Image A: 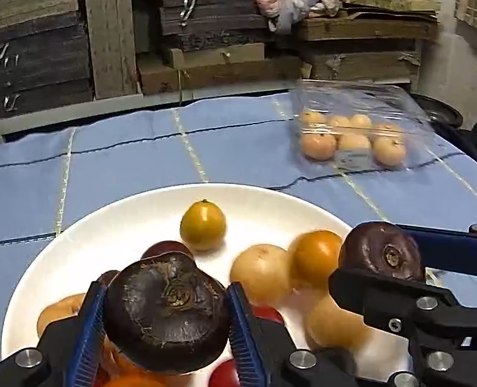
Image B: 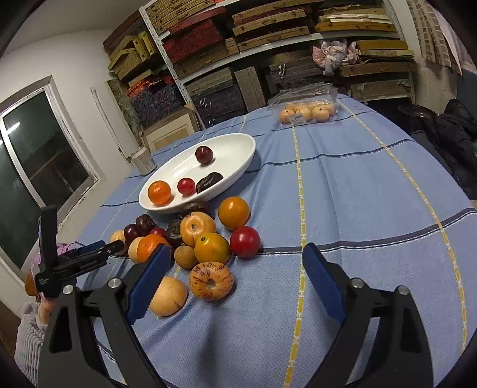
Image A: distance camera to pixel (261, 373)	8 cm
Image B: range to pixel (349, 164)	23 cm
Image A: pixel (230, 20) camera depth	119 cm
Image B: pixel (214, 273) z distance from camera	15 cm
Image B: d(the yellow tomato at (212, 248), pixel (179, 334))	10 cm
